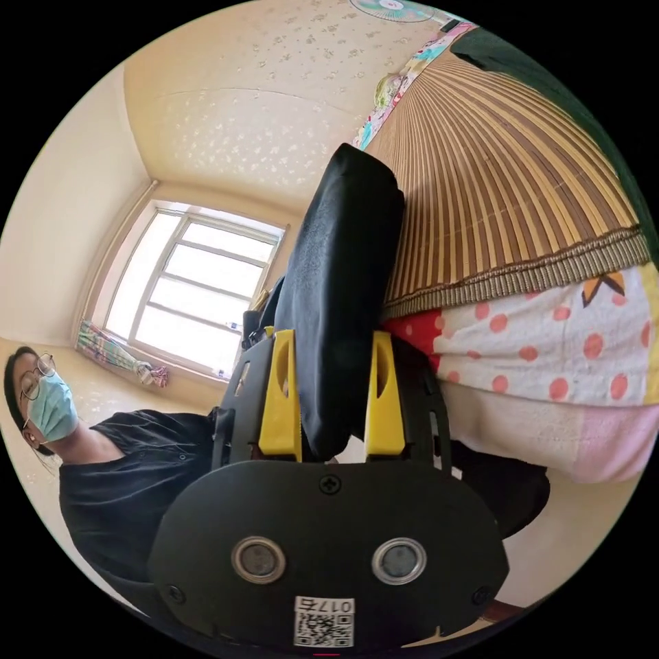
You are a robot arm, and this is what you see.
Camera-to-point at x=406, y=206 range?

0.19 m

Compute the depth of the point at x=280, y=255 in camera coordinates.

2.20 m

Guess how far the point at x=241, y=301 is from the lens.

2.24 m

Find the distance between the point at x=235, y=299 and the camera.

2.22 m

